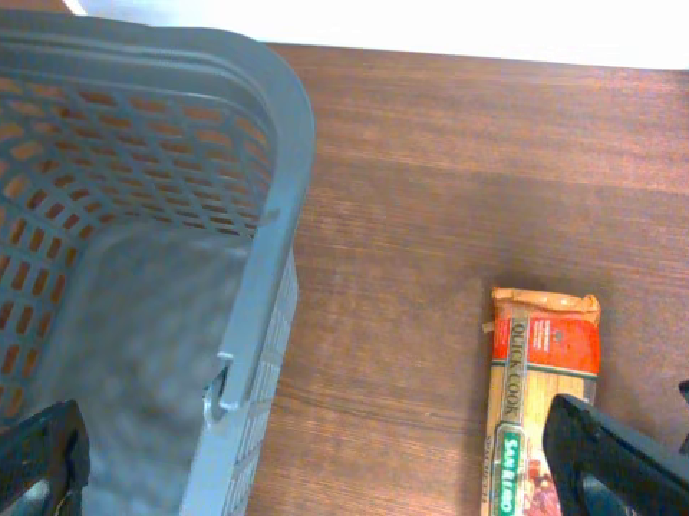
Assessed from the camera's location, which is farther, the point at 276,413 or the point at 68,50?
the point at 276,413

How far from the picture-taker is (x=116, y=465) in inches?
16.20

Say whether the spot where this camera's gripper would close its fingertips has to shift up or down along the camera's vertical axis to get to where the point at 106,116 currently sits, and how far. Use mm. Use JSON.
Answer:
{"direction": "up", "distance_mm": 129}

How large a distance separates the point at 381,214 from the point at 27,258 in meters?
0.34

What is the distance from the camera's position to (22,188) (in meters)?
0.38

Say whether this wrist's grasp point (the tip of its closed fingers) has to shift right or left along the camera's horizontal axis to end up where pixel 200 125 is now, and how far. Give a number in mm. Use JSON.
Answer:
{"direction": "left", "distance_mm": 81}

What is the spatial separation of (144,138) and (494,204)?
0.35m

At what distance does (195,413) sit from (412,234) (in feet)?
0.91

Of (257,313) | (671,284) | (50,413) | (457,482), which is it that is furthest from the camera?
(671,284)

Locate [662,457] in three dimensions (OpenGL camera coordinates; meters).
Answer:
(0.048, -0.030, -0.072)

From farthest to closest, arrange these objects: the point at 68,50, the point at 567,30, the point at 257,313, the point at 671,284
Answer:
the point at 567,30 > the point at 671,284 > the point at 68,50 > the point at 257,313

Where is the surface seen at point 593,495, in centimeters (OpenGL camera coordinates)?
(4.3, -4.1, -8.2)

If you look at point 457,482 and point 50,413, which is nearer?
point 50,413

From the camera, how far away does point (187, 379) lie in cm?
43.1

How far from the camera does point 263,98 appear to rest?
21.8cm

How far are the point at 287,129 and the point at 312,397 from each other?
0.31 meters

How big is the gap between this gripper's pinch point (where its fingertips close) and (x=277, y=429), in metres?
0.38

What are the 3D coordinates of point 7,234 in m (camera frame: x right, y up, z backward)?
(-0.286, 0.020, -0.377)

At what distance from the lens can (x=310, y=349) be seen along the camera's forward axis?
0.46 meters

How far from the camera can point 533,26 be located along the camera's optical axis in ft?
1.66

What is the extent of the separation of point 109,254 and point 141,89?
0.889 feet

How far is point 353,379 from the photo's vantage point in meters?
0.45

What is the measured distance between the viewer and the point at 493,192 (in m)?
0.50

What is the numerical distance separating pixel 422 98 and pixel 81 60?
1.263ft

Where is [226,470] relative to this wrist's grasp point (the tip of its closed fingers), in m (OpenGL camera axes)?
(-0.039, -0.048, -0.082)

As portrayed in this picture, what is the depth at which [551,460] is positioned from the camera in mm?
95

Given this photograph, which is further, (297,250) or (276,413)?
(297,250)
